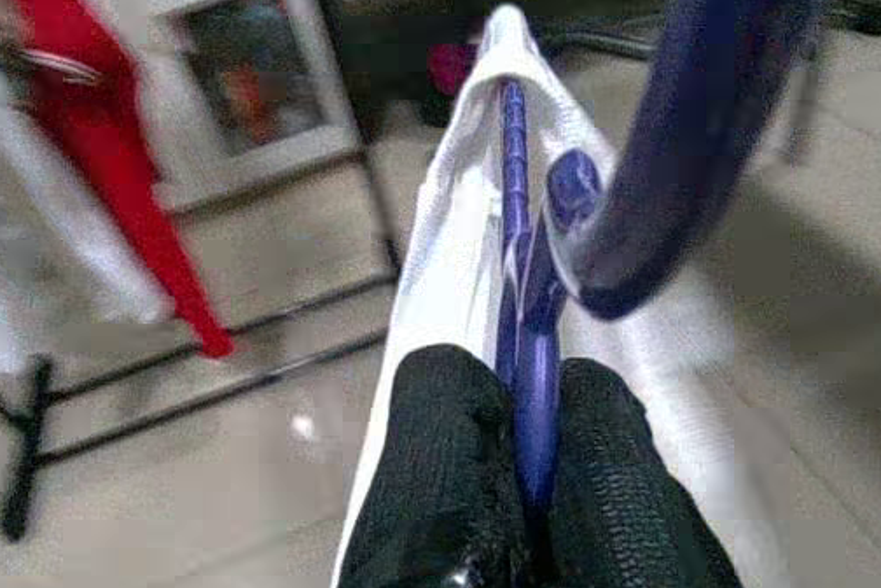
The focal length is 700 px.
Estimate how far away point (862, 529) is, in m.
0.779
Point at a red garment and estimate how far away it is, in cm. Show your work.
Pixel: (91, 121)
Endpoints: (55, 141), (135, 102)
Apparent size = √((135 − 55)² + (141 − 102)²) = 89 px
Actual size ≈ 9.5 cm
Distance from the camera = focal length × actual size ÷ apparent size = 700 × 9.5 ÷ 89 = 74.7 cm
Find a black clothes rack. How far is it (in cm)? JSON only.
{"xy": [32, 459], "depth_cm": 103.9}
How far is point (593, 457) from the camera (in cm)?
6.9
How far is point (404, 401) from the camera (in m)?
0.075
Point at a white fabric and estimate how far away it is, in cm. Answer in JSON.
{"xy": [457, 237], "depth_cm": 15.3}
